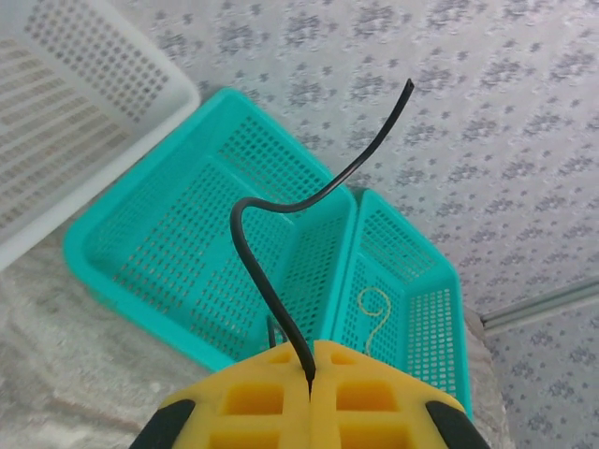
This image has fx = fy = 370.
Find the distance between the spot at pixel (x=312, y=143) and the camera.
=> About 58.3 cm.
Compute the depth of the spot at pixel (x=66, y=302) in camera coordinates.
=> Roughly 34.6 cm.
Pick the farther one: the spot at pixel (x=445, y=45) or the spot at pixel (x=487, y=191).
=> the spot at pixel (x=487, y=191)
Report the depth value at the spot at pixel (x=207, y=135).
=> Around 50.5 cm.
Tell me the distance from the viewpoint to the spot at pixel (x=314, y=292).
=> Close to 46.1 cm.
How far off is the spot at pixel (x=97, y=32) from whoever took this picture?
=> I'd say 43.6 cm.
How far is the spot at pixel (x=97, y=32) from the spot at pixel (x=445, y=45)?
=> 42.7 cm
